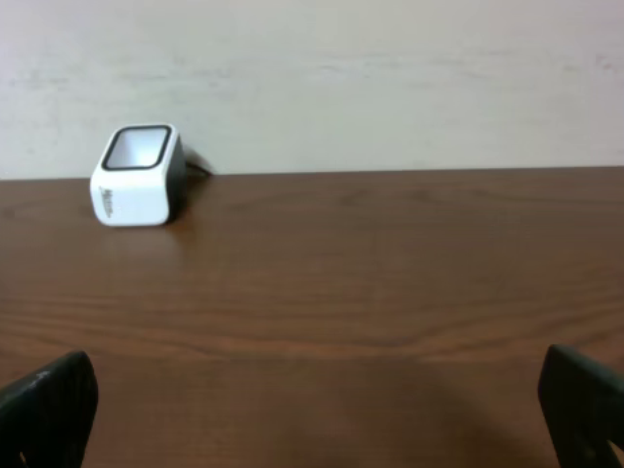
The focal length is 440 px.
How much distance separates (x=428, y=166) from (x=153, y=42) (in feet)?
1.24

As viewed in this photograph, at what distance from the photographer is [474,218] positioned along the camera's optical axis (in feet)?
1.52

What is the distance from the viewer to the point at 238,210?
0.51 metres

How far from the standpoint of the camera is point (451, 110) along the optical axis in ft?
1.78

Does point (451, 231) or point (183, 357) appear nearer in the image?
point (183, 357)

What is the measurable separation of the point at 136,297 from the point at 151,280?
0.086 feet

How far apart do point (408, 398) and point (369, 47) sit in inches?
15.79

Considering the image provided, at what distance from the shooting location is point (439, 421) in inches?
10.40

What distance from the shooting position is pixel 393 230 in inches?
17.82

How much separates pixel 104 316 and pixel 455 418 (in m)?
0.28

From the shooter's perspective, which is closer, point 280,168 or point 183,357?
point 183,357

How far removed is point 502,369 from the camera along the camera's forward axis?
11.56 inches

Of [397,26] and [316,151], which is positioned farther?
[316,151]

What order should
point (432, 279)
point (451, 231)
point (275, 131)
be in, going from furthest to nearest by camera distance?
point (275, 131), point (451, 231), point (432, 279)

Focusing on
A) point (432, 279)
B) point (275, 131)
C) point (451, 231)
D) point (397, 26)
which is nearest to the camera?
point (432, 279)

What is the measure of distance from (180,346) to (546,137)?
1.648ft

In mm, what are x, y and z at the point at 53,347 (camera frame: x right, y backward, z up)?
(-202, -338, -89)

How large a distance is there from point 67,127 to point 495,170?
0.58 m

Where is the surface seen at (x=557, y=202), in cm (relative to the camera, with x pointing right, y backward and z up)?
(27.6, -48.7, 3.5)

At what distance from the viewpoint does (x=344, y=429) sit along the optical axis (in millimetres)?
264

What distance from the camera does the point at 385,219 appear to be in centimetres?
47.3

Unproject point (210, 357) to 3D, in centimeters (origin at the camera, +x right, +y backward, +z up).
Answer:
(-7.4, -32.0, -9.0)

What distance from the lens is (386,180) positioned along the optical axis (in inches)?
21.89
